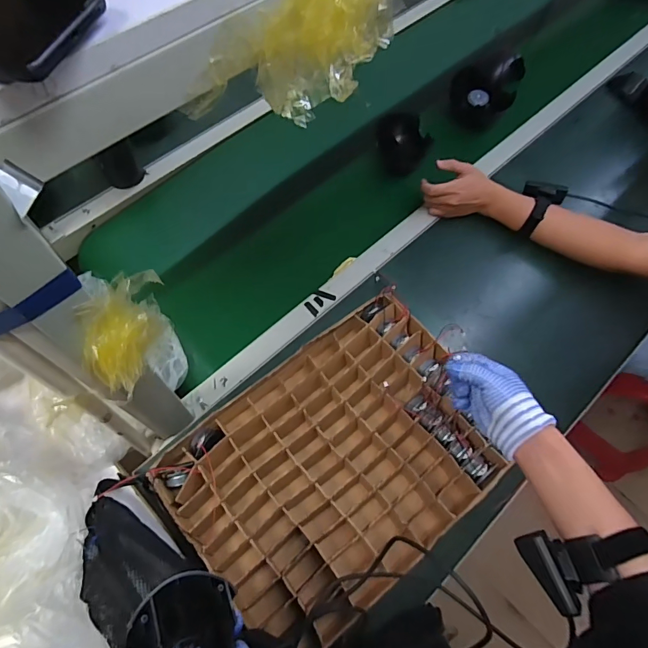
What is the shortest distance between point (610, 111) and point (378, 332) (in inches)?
32.46

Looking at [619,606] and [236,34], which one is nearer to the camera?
[236,34]

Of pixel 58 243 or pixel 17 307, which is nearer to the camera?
pixel 17 307

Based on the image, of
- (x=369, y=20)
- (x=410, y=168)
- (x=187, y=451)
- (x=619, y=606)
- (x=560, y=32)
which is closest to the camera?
(x=369, y=20)

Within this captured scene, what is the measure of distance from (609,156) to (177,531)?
1.145 metres

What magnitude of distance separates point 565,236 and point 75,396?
32.35 inches

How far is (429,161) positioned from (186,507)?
761 millimetres

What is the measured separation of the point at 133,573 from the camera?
0.467 metres

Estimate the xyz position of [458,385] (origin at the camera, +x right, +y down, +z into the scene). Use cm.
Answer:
(15.4, 7.3, 51.5)

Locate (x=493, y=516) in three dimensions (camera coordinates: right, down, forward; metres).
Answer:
(0.236, 0.276, 0.619)

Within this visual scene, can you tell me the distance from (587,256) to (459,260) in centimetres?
21.1

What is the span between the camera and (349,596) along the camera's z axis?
0.494 m

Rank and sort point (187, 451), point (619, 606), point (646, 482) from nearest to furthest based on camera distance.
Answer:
1. point (619, 606)
2. point (187, 451)
3. point (646, 482)

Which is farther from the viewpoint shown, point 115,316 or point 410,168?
point 410,168

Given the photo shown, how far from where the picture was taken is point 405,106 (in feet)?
3.006

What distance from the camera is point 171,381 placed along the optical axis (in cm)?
64.6

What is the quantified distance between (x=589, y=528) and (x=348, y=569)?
264 millimetres

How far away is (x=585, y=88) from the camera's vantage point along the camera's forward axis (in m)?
1.026

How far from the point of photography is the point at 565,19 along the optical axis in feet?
5.011

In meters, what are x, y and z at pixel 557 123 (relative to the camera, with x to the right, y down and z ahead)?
(0.490, -0.427, 0.966)

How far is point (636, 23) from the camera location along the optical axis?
1241 mm

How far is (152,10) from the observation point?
0.235 metres

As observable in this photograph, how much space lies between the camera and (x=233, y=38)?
10.95 inches
